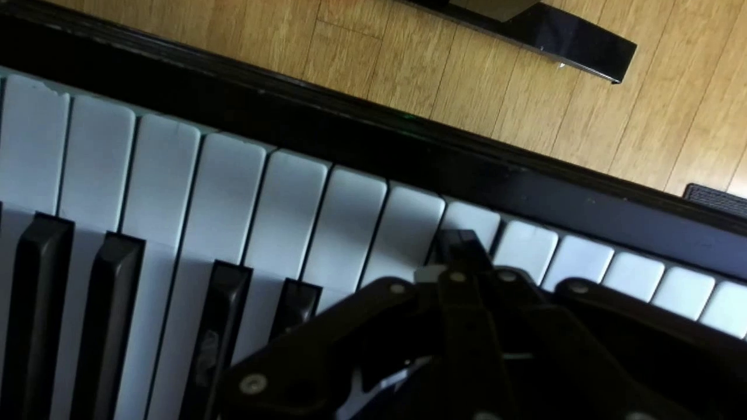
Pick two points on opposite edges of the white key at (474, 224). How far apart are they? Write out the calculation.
Actual size ≈ 2.2 cm
Edge pixels: (445, 213), (496, 232)
Apparent size = sqrt((496 - 445)^2 + (232 - 213)^2) = 54 px
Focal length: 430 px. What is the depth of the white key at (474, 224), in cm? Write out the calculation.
Depth = focal length * actual size / apparent size = 430 * 2.2 / 54 = 17.5 cm
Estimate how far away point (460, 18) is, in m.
0.744
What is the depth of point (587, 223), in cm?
18.7
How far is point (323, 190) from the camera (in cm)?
16.3
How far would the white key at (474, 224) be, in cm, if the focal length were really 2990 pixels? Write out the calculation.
Depth = focal length * actual size / apparent size = 2990 * 2.2 / 54 = 121.8 cm
